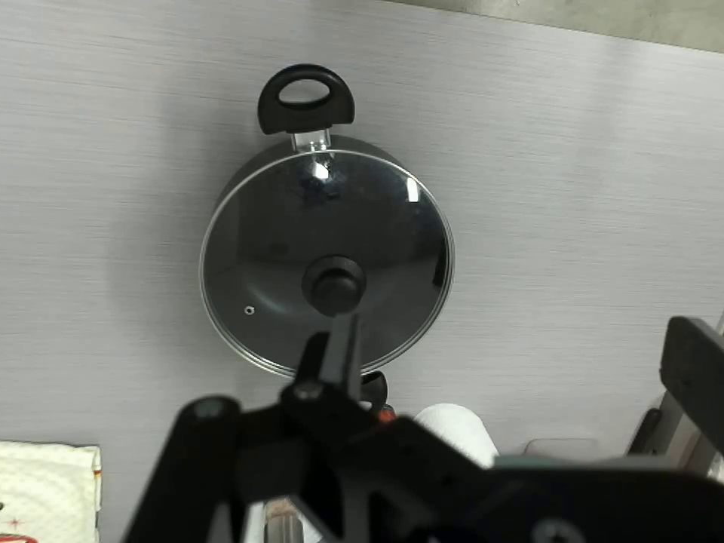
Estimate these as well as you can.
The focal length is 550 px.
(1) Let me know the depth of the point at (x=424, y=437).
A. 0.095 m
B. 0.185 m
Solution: A
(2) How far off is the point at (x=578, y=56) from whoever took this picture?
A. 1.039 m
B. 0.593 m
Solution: B
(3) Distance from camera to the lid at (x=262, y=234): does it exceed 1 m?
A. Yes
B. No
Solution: B
